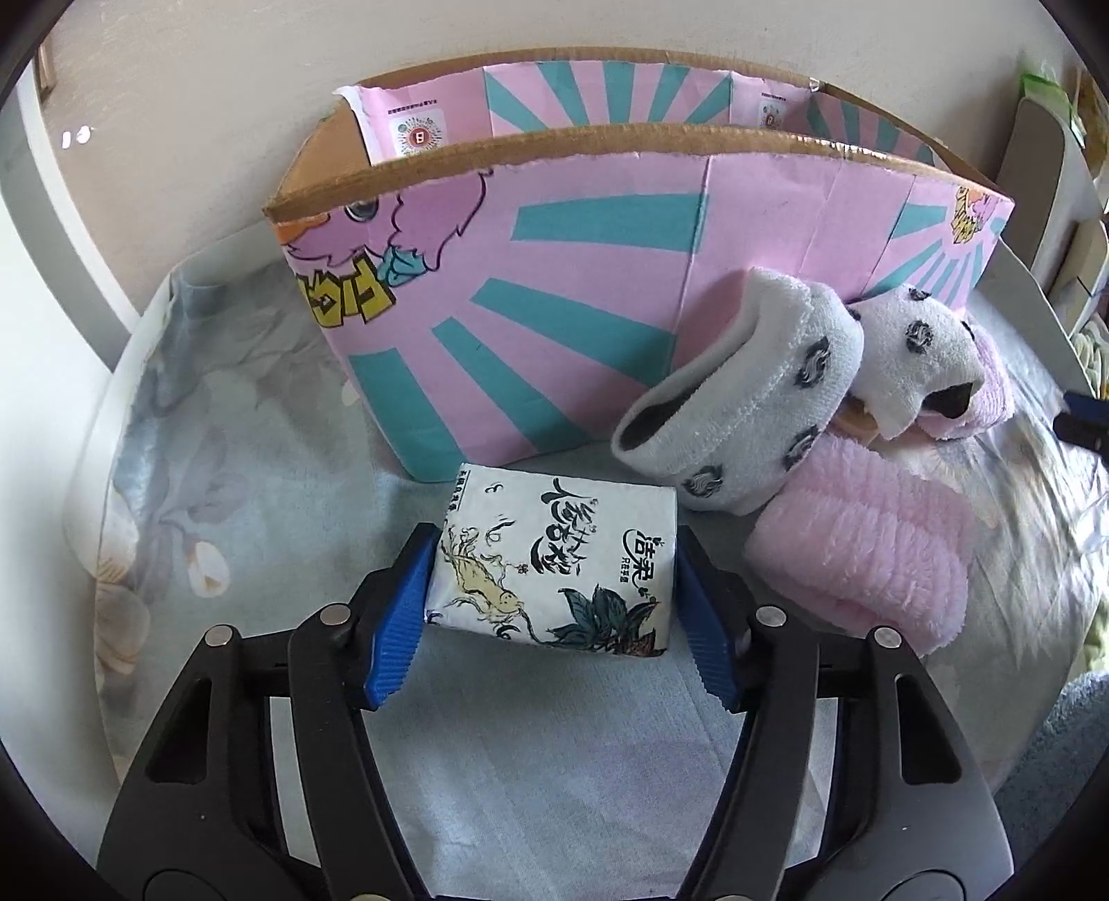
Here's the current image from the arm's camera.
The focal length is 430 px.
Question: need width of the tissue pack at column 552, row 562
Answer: 6.2cm

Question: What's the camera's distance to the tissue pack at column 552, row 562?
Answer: 10.6cm

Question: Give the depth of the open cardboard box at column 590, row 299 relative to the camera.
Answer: 9.9cm

